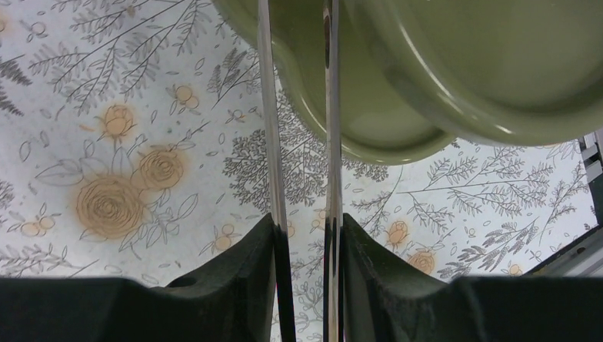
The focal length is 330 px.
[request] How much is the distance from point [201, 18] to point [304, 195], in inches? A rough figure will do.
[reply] 5
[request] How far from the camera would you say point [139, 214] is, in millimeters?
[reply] 225
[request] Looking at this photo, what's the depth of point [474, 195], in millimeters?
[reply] 283
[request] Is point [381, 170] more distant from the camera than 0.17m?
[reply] Yes.
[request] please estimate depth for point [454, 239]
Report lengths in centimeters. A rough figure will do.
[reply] 28
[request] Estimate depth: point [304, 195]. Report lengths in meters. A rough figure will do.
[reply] 0.25
